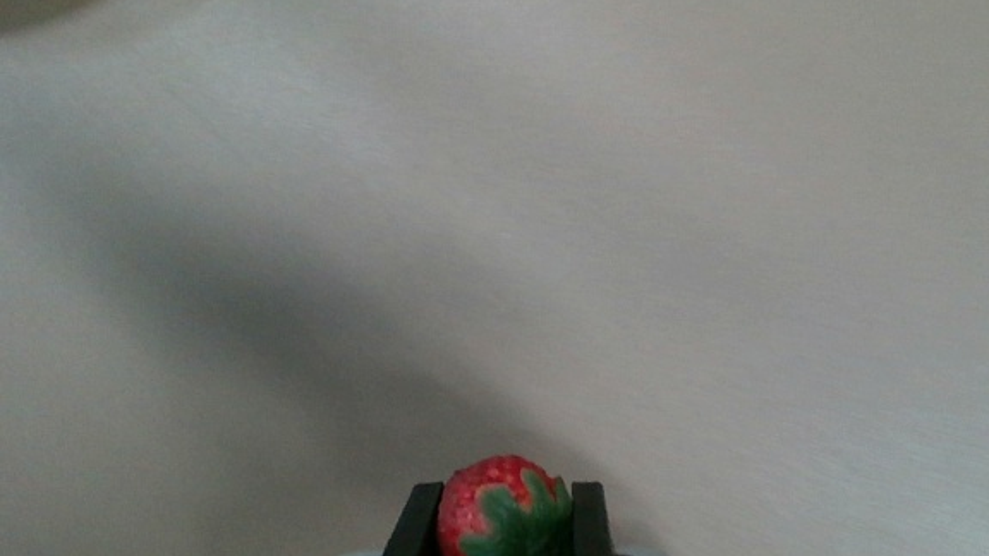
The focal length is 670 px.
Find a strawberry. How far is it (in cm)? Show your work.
Position in the image: (505, 515)
Edges: (438, 540), (571, 536)
Span in pixels = sqrt((571 - 438)^2 + (540 - 536)^2) = 133 px
True span ≈ 2.7 cm
Depth = focal length * true span / span in pixels = 670 * 2.7 / 133 = 13.6 cm
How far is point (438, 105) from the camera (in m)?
0.221
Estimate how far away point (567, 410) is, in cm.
19.7
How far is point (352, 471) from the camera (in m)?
0.201
